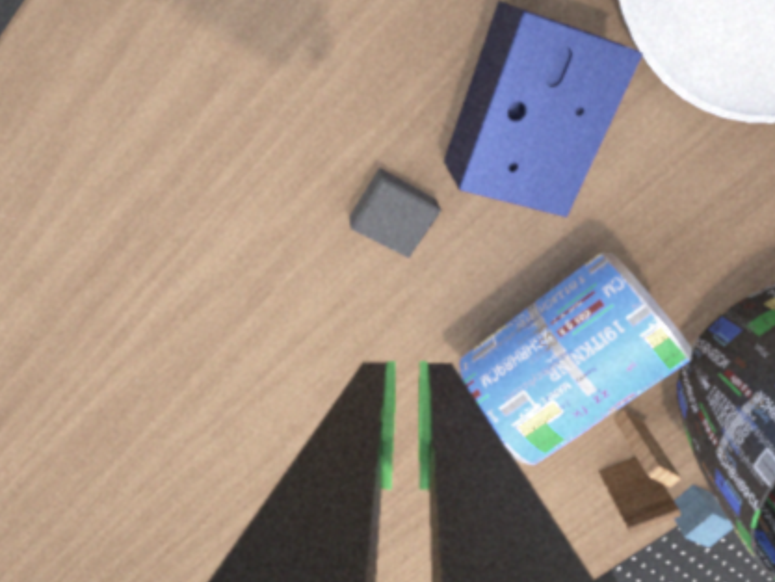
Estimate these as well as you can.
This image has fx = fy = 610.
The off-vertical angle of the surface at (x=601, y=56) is 90°.
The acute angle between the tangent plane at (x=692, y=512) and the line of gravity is 0°.
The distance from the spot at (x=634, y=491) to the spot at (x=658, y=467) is 6 cm.
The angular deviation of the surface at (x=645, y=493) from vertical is 0°.
